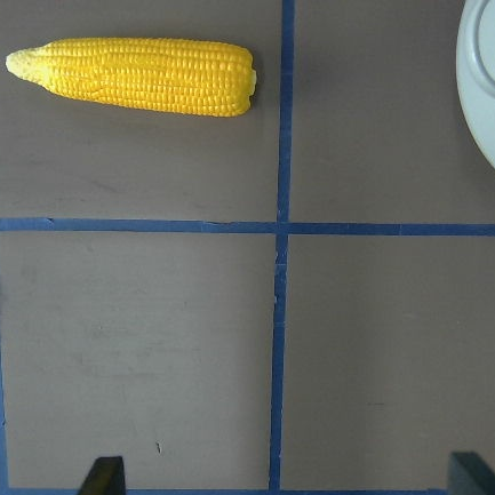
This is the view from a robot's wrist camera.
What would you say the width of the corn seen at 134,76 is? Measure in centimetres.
4.9
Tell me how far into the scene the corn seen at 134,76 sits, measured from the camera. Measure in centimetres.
37.3
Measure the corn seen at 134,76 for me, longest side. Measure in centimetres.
18.5
